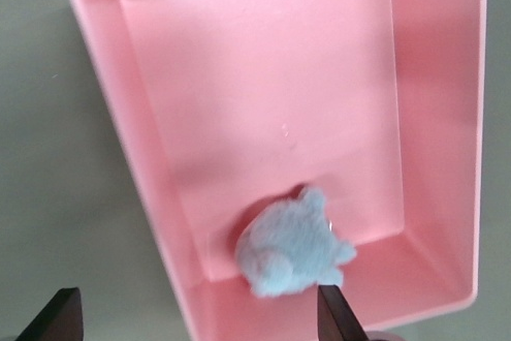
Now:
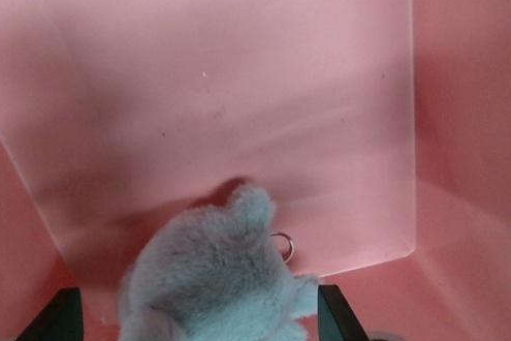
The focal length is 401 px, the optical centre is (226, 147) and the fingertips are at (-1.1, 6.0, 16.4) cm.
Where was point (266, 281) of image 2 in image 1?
[325, 239]
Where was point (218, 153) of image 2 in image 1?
[291, 169]
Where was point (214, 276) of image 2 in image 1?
[300, 234]
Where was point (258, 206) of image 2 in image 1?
[317, 198]
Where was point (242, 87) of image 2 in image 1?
[306, 133]
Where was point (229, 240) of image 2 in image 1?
[304, 216]
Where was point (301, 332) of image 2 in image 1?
[340, 272]
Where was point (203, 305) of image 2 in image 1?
[296, 248]
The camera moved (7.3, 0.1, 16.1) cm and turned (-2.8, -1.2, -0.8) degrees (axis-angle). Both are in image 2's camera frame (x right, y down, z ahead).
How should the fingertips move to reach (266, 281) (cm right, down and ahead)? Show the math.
Match in image 1: (325, 239)
Lens distortion: small
Corrected for the turn = (325, 239) rotated by (2.8, 1.2, 0.8) degrees = (332, 220)
Parallax in x = 332 - 266 = 66 px
Pixels from centre = 332 - 226 = 106 px
Depth = (focal length * move right - pixels from centre * move ahead) / parallax = (401 * 7.3 - 106 * 16.1) / 66 = (2927.3 - 1706.6) / 66 = 1220.7 / 66 = 18.5 cm
Right of the camera = (x - centre x) * depth / focal length = (266 - 226) * 18.5 / 401 = 1.8 cm
Down from the camera = (y - centre y) * depth / focal length = (281 - 147) * 18.5 / 401 = 6.2 cm
From the fingertips = (right, down, depth) - fingertips = (1.8, 6.2, 18.5) - (-1.1, 6.0, 16.4) = (2.9, 0.2, 2.1) cm
If I closed now, would that point be between the fingertips? no
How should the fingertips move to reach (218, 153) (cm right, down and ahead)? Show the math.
Match in image 1: (291, 169)
Lens distortion: small
Corrected for the turn = (291, 169) rotated by (2.8, 1.2, 0.8) degrees = (299, 150)
Parallax in x = 299 - 218 = 81 px
Pixels from centre = 299 - 226 = 73 px
Depth = (focal length * move right - pixels from centre * move ahead) / parallax = (401 * 7.3 - 73 * 16.1) / 81 = (2927.3 - 1175.3) / 81 = 1752 / 81 = 21.6 cm
Right of the camera = (x - centre x) * depth / focal length = (218 - 226) * 21.6 / 401 = -0.4 cm
Down from the camera = (y - centre y) * depth / focal length = (153 - 147) * 21.6 / 401 = 0.3 cm
From the fingertips = (right, down, depth) - fingertips = (-0.4, 0.3, 21.6) - (-1.1, 6.0, 16.4) = (0.7, -5.7, 5.2) cm
If I closed now, would that point be between the fingertips? no
